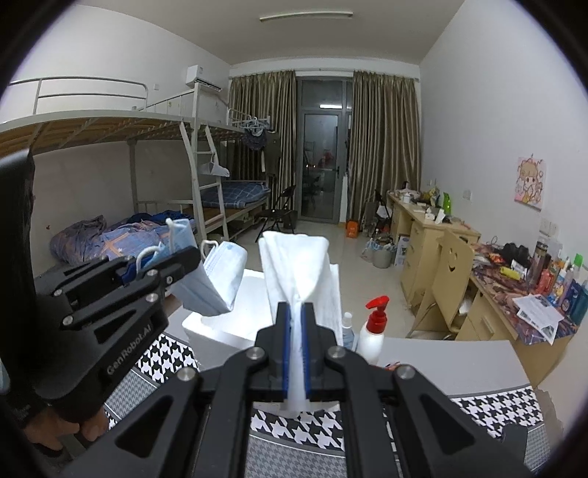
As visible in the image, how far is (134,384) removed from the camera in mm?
289

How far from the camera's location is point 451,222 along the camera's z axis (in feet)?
5.352

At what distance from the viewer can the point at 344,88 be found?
9.867 feet

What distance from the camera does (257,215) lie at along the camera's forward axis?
11.126 feet

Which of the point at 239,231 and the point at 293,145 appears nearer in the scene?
the point at 239,231

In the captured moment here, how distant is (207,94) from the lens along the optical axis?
110.39 inches

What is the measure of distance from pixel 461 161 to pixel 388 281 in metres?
1.507

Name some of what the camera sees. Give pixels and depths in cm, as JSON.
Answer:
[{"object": "white tissue", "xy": [294, 257], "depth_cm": 14.2}, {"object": "white foam box", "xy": [235, 324], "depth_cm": 38.1}]

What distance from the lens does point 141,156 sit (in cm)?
200.7

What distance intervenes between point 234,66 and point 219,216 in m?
3.362

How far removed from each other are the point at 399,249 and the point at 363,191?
141.2 cm

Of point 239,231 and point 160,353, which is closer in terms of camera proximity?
point 160,353

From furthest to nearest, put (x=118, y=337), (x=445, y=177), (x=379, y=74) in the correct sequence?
(x=379, y=74), (x=445, y=177), (x=118, y=337)

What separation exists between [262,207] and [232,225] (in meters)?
0.770

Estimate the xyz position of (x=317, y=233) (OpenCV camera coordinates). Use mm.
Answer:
(362, -268, 3484)

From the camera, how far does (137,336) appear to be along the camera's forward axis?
0.077m

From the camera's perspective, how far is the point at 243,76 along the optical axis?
3.126 metres

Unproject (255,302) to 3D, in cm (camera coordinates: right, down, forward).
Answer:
(-7.1, 9.6, 40.8)
